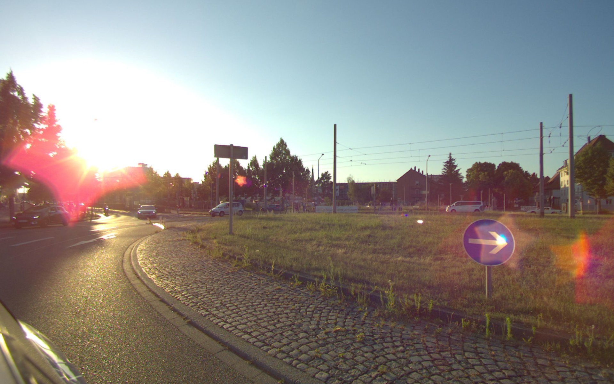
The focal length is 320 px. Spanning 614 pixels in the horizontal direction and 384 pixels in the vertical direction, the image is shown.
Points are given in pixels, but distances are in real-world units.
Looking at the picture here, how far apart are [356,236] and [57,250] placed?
9.28 metres

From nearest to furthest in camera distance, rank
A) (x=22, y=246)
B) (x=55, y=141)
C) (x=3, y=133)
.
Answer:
(x=22, y=246)
(x=3, y=133)
(x=55, y=141)

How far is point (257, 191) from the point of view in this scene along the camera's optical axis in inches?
3036

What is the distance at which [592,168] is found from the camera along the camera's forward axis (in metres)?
55.6

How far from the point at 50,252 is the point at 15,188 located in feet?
87.3

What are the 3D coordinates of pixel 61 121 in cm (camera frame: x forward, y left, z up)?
(3086, 2328, 657)

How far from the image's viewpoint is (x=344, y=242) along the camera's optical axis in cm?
875

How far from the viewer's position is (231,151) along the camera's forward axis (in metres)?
11.4

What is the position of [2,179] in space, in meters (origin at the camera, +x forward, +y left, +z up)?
(28.51, 26.81, 0.97)

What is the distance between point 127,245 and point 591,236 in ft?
47.9

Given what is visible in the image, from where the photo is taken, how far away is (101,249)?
9856 millimetres

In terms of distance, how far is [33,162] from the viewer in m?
26.1

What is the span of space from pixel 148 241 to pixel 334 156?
71.4ft

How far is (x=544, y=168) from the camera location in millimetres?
29602

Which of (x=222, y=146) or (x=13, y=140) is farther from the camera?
(x=13, y=140)

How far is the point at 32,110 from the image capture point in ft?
91.0

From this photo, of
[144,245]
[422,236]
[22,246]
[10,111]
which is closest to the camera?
[422,236]

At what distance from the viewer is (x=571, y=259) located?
19.2 feet

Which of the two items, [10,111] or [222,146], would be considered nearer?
[222,146]

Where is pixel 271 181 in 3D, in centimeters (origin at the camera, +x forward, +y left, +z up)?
(6761, 662, 188)

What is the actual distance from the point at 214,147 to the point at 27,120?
26256 millimetres

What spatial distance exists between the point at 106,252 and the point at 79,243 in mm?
3301

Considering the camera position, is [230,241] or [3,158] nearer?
[230,241]
